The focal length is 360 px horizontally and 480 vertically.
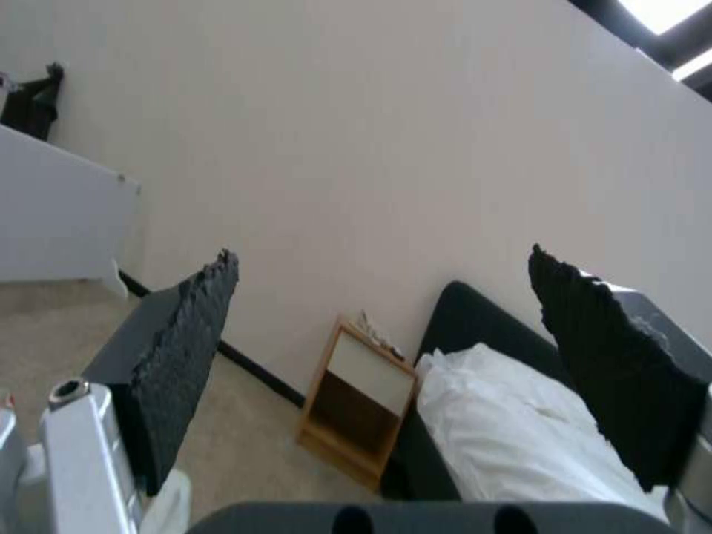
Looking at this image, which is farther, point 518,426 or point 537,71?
point 537,71

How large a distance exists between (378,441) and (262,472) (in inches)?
22.58

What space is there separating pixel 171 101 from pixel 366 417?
1.56 m

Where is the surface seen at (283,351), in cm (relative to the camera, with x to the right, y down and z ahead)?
(-38.1, 33.3, 189.1)

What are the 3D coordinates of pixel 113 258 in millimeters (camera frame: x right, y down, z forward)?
(-1201, -31, 1774)

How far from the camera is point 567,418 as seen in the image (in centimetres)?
144.4

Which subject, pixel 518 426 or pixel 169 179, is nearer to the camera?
pixel 518 426

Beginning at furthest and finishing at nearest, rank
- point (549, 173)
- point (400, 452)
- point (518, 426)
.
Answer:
point (549, 173) > point (400, 452) > point (518, 426)

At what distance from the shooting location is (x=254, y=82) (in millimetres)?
1890

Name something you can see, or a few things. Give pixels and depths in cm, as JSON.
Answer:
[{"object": "wooden nightstand", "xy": [357, 416], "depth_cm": 164.2}]

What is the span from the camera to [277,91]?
1.89 m

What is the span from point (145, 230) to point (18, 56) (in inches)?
36.82

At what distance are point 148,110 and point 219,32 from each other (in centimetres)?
47.9

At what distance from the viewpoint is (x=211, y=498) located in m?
1.02

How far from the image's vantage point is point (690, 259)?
1.95 meters

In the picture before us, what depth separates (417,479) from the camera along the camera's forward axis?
1.43 m

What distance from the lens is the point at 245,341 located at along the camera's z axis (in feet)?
6.19

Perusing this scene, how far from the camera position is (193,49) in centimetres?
188.3
